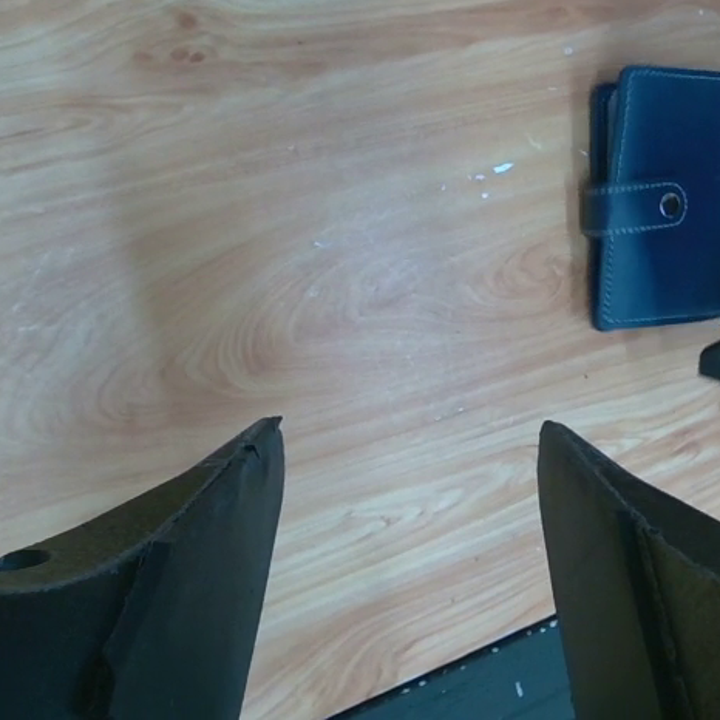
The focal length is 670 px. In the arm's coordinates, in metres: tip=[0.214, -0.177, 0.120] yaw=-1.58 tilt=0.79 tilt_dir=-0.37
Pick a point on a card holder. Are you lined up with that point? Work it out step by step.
Card holder: pixel (674, 113)
Going straight down, the gripper lands at: (308, 355)
Gap right in the picture ≈ 0.147 m
Gap up in the picture ≈ 0.096 m
Picture right, in the arm's axes = (cos(yaw), sin(yaw)) = (cos(-1.58), sin(-1.58)) = (-0.009, -1.000)
Picture up, in the arm's axes = (-sin(yaw), cos(yaw)) = (1.000, -0.009)
Move = gap right × picture right + gap up × picture up = 0.147 × (-0.009, -1.000) + 0.096 × (1.000, -0.009) = (0.095, -0.148) m
Target = tip + move = (0.214, -0.177) + (0.095, -0.148) = (0.309, -0.325) m
Distance to move = √(0.095² + (-0.148)²) = 0.176 m
Lined up (within 0.02 m)? 0.176 ≥ 0.02, so no
